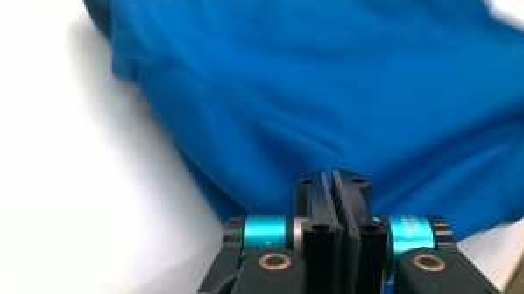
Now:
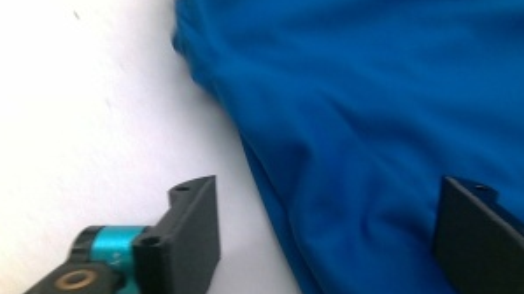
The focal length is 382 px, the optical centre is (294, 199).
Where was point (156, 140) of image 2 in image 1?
[103, 143]
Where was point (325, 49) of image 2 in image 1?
[237, 71]
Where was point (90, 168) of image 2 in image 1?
[44, 167]
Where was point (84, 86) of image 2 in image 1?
[25, 95]
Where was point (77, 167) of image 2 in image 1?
[32, 165]
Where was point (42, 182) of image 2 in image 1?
out of view
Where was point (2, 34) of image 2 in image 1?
out of view
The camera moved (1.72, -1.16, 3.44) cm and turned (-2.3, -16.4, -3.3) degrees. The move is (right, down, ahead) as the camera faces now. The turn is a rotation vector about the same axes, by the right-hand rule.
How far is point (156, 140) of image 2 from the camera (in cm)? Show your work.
Same point in image 1: (103, 143)
Lens distortion: small
Without the rotation = (103, 143) rotated by (2.3, 16.4, 3.3) degrees = (228, 126)
Disparity in x = 228 - 156 = 72 px
Pixels from centre = 228 - 294 = -66 px
Depth = (focal length · move right - pixels from centre · move ahead) / disparity = (382 · 1.72 - (-66) · 3.44) / 72 = (657.04 - (-227.04)) / 72 = 884.08 / 72 = 12.3 cm
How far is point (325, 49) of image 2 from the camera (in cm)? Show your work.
Same point in image 1: (237, 71)
Lens distortion: small
Without the rotation = (237, 71) rotated by (2.3, 16.4, 3.3) degrees = (355, 54)
Disparity in x = 355 - 325 = 30 px
Pixels from centre = 355 - 294 = 61 px
Depth = (focal length · move right - pixels from centre · move ahead) / disparity = (382 · 1.72 - 61 · 3.44) / 30 = (657.04 - 209.84) / 30 = 447.2 / 30 = 14.9 cm
